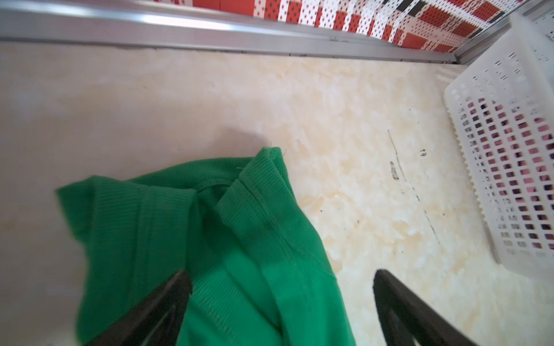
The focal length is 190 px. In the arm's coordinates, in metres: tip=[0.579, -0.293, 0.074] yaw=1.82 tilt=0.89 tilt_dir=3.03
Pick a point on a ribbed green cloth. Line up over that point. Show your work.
Ribbed green cloth: at (243, 261)
Spot straight below the gripper: (255, 274)
Error right in the picture ≈ -0.008 m
Error up in the picture ≈ 0.007 m
Picture right, in the arm's axes = (cos(yaw), sin(yaw)) = (cos(1.82), sin(1.82)) = (-0.247, 0.969)
Picture up, in the arm's axes = (-sin(yaw), cos(yaw)) = (-0.969, -0.247)
Move = error right × picture right + error up × picture up = -0.008 × (-0.247, 0.969) + 0.007 × (-0.969, -0.247) = (-0.005, -0.009) m
Goal = tip + move = (0.579, -0.293) + (-0.005, -0.009) = (0.574, -0.302) m
Distance to move = √((-0.005)² + (-0.009)²) = 0.010 m
Lined up before moving (within 0.02 m)? 0.010 < 0.02, so yes
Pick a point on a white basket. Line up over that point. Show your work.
White basket: at (499, 97)
Spot straight below the gripper: (255, 274)
Error right in the picture ≈ 0.311 m
Error up in the picture ≈ 0.188 m
Picture right, in the arm's axes = (cos(yaw), sin(yaw)) = (cos(1.82), sin(1.82)) = (-0.247, 0.969)
Picture up, in the arm's axes = (-sin(yaw), cos(yaw)) = (-0.969, -0.247)
Move = error right × picture right + error up × picture up = 0.311 × (-0.247, 0.969) + 0.188 × (-0.969, -0.247) = (-0.259, 0.255) m
Goal = tip + move = (0.579, -0.293) + (-0.259, 0.255) = (0.320, -0.038) m
Distance to move = √((-0.259)² + 0.255²) = 0.363 m
Lined up before moving (within 0.02 m)? 0.363 ≥ 0.02, so no
